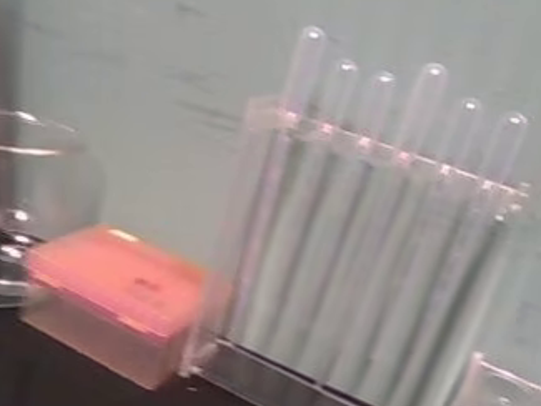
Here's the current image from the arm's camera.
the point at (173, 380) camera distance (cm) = 41.4
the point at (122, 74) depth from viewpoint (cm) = 47.4
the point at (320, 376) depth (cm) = 45.6
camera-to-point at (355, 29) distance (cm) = 40.6
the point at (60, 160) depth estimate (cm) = 42.3
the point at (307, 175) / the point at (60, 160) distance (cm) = 16.0
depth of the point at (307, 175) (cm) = 42.9
